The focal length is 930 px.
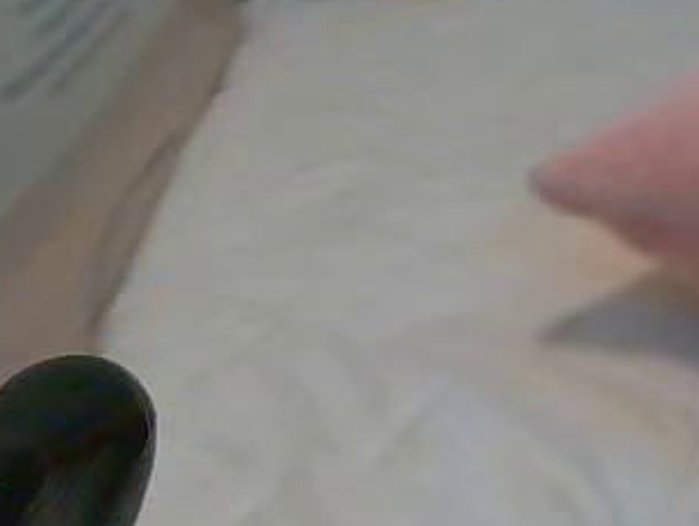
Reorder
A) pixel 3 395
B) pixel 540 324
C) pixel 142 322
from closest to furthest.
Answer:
pixel 3 395 < pixel 540 324 < pixel 142 322

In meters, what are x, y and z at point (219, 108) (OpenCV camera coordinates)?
(-0.133, -0.157, 0.985)

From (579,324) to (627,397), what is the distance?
0.07 metres

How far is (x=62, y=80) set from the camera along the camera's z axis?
2.624 ft

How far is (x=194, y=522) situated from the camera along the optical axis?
0.41 m

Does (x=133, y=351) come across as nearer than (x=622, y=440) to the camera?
No

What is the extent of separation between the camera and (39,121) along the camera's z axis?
74.0cm

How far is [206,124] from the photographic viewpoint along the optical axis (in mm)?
945

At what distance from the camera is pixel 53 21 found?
818mm

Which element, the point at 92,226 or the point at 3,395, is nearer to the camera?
the point at 3,395

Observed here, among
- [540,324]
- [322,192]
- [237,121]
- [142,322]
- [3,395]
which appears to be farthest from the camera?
[237,121]

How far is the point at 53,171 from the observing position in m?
0.73

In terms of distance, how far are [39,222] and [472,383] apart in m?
0.36

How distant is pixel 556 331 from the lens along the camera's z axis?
49.5 cm

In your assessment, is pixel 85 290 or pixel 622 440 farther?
pixel 85 290

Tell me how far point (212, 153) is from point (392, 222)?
0.859 feet

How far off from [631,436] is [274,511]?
0.530 feet

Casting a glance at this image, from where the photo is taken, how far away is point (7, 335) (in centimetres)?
54.3

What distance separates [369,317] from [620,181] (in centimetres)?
18.9

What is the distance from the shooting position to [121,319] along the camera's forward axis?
612 millimetres

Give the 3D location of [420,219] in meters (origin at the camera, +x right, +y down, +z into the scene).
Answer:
(0.049, -0.028, 0.655)

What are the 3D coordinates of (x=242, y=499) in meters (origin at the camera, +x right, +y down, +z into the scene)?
(-0.048, 0.108, 0.423)

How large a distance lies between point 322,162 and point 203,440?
1.223ft
